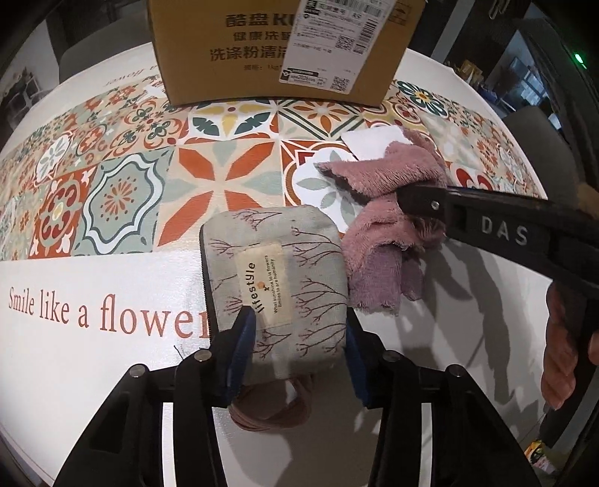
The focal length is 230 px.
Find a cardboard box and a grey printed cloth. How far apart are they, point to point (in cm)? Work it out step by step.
Cardboard box: pixel (234, 63), depth ≈ 14.8 cm
Grey printed cloth: pixel (277, 261), depth ≈ 11.4 cm
Difference across the image ≈ 18.1 cm
Depth difference = 14.8 − 11.4 = 3.4 cm
Straight-line distance = √(difference across the image² + depth difference²) = √(18.1² + 3.4²) = 18.4 cm
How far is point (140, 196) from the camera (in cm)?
14.5
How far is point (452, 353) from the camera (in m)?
0.132
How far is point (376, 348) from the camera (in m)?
0.082
